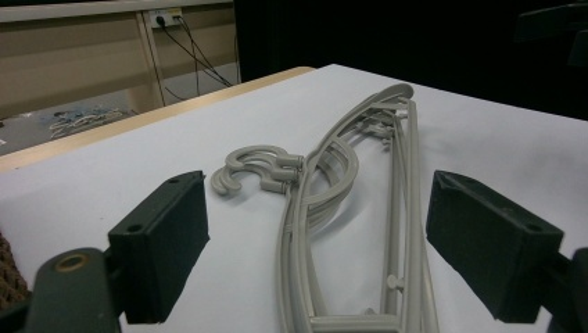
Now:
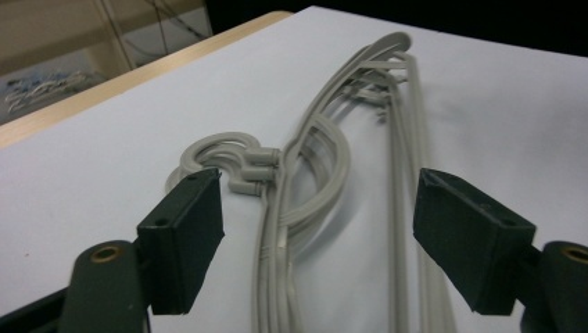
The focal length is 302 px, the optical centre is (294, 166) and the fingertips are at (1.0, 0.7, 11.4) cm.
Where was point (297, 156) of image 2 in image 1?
[315, 168]
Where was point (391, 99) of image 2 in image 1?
[395, 132]
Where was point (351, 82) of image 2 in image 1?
[363, 119]
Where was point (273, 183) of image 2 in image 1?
[296, 183]
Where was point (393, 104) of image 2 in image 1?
[395, 136]
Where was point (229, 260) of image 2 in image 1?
[257, 235]
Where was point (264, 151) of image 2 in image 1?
[291, 157]
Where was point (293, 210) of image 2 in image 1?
[312, 196]
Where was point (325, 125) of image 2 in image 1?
[340, 144]
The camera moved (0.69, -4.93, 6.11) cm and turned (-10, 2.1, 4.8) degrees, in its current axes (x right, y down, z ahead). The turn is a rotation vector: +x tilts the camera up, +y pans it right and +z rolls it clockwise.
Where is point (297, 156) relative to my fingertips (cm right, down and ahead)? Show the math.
Match in image 1: (315, 168)
Lens distortion: small
With the camera's turn undone = (315, 168) rotated by (10, -2.1, -4.8) degrees = (302, 114)
Shift in y = 114 - 156 = -42 px
Pixels from centre = 114 - 166 = -52 px
Depth = (focal length * move down - pixels from centre * move ahead) / shift = (302 * (-4.93) - (-52) * 6.11) / (-42) = (-1488.86 - (-317.72)) / (-42) = -1171.14 / (-42) = 27.9 cm
Right of the camera = (x - centre x) * depth / focal length = (297 - 294) * 27.9 / 302 = 0.3 cm
Down from the camera = (y - centre y) * depth / focal length = (156 - 166) * 27.9 / 302 = -0.9 cm
Offset = (right, down, depth) - fingertips = (0.3, -0.9, 27.9) - (1.0, 0.7, 11.4) = (-0.7, -1.6, 16.5) cm
Is that point where the fingertips would close? no
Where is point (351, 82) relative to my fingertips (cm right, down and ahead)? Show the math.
Match in image 1: (363, 119)
Lens distortion: small
With the camera's turn undone = (363, 119) rotated by (10, -2.1, -4.8) degrees = (348, 58)
Shift in y = 58 - 82 = -24 px
Pixels from centre = 58 - 166 = -108 px
Depth = (focal length * move down - pixels from centre * move ahead) / shift = (302 * (-4.93) - (-108) * 6.11) / (-24) = (-1488.86 - (-659.88)) / (-24) = -828.98 / (-24) = 34.5 cm
Right of the camera = (x - centre x) * depth / focal length = (351 - 294) * 34.5 / 302 = 6.5 cm
Down from the camera = (y - centre y) * depth / focal length = (82 - 166) * 34.5 / 302 = -9.6 cm
Offset = (right, down, depth) - fingertips = (6.5, -9.6, 34.5) - (1.0, 0.7, 11.4) = (5.5, -10.3, 23.1) cm
Is that point where the fingertips would close? no
